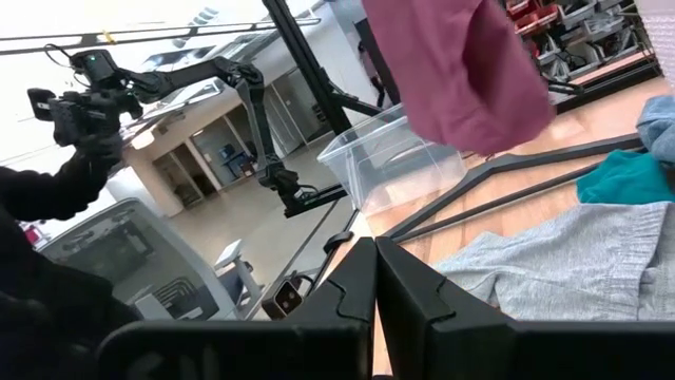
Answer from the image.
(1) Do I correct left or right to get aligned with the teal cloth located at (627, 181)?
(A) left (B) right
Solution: (B)
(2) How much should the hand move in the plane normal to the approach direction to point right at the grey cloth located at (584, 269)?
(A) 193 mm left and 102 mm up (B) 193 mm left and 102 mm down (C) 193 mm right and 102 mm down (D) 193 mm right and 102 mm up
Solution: (C)
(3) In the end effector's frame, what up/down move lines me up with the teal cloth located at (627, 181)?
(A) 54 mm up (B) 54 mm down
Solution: (B)
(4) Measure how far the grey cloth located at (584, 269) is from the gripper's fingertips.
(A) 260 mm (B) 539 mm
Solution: (A)
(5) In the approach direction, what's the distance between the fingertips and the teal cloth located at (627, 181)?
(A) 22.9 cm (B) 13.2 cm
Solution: (A)
